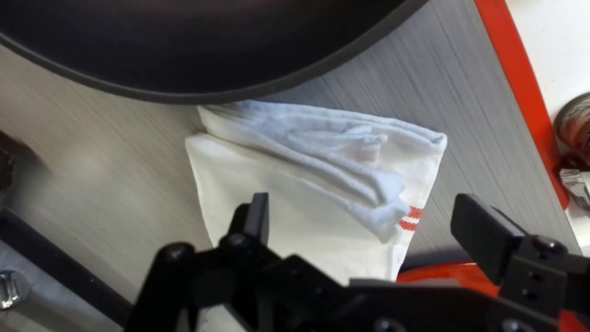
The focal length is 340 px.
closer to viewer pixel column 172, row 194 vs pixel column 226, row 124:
pixel column 226, row 124
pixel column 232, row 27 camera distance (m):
0.188
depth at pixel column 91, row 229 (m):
0.330
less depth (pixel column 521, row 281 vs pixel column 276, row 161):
pixel column 521, row 281
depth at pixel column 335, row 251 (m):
0.261
